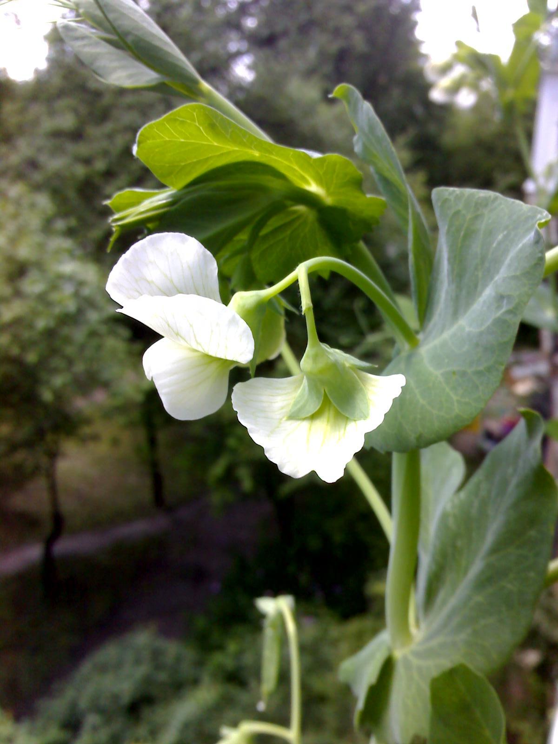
Q1. please estimate depth for the drooping flower at 182,321
A1. 107 mm.

Q2. Is the small green leaflet at 248,193 or the white petal at 311,431 the nearer one?
A2. The white petal.

Q3. From this vantage point, how far off is the spot at pixel 115,76?
A3. 147 mm.

Q4. Which one is closer up, the spot at pixel 203,198 or the spot at pixel 159,245?
A4. The spot at pixel 159,245.

